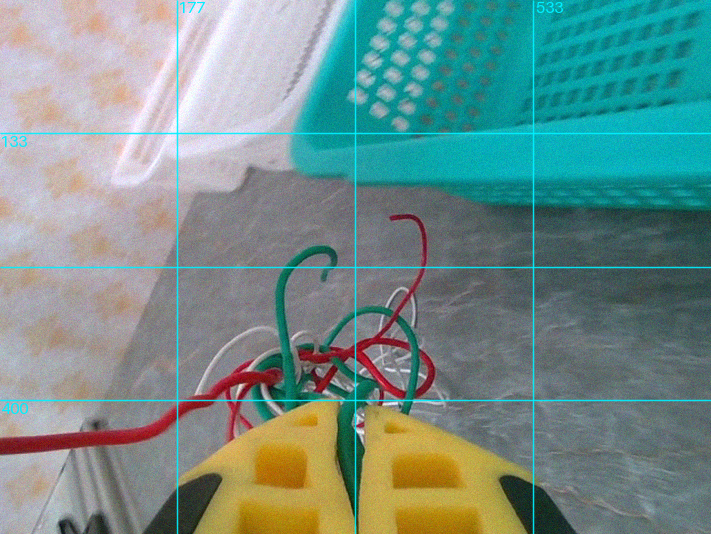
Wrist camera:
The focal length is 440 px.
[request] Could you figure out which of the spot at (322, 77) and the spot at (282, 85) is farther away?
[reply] The spot at (282, 85) is further.
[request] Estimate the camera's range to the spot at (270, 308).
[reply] Roughly 37.5 cm from the viewpoint.
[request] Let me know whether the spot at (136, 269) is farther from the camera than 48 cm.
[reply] yep
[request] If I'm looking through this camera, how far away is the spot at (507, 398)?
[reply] I'd estimate 19.7 cm.
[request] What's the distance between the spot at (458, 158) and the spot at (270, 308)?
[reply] Estimated: 28.1 cm.
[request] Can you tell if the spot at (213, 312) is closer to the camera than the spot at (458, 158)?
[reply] nope
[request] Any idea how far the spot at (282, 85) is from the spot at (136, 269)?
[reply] It comes to 38.8 cm.
